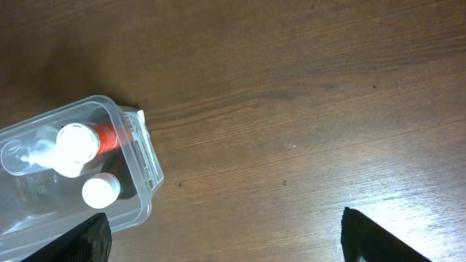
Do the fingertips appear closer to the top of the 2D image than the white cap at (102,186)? No.
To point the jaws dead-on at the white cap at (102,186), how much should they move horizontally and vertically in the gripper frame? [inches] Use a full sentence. To center the white cap at (102,186) on the tool axis, the gripper moves 4.1 inches left and 3.3 inches down.
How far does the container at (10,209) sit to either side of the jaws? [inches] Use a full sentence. The side offset from the fingertips to the container at (10,209) works out to 11.6 inches left.
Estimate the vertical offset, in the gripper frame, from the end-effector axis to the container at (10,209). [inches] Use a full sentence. For the arm to point straight at the container at (10,209), its up/down shift in the gripper's own frame is 7.9 inches down.
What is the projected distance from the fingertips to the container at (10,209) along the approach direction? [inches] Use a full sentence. Along where the gripper points, the separation between its tips and the container at (10,209) is 9.2 inches.
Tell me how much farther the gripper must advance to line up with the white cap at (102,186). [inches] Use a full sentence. Along the gripper's pointing direction, the white cap at (102,186) lies ahead of the fingertips by 5.4 inches.
